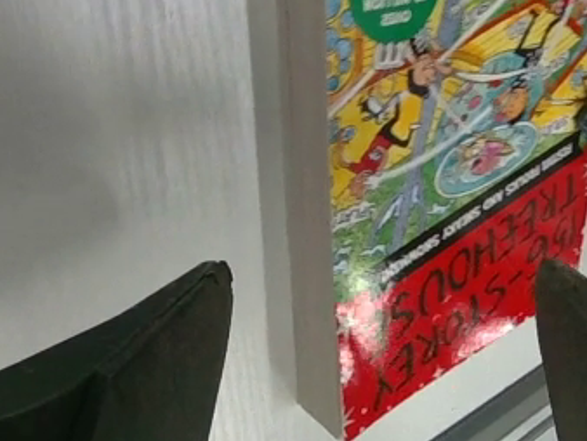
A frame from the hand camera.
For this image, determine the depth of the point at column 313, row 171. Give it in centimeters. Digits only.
17.6
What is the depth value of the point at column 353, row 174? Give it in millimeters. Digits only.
175
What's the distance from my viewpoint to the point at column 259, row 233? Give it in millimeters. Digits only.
190
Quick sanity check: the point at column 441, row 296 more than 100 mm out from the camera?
yes
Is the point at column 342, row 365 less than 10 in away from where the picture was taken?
yes
